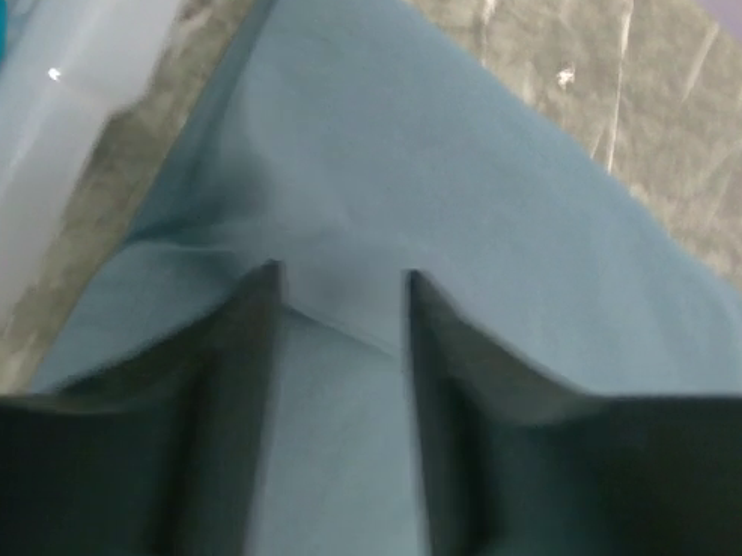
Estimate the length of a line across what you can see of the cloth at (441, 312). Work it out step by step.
True span: about 23.2 cm
Endpoints: (256, 540), (576, 146)
Apparent span = sqrt((576 - 256)^2 + (540 - 146)^2) = 508 px
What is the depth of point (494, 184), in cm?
27.5
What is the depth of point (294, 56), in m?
0.217
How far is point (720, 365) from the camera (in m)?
0.395
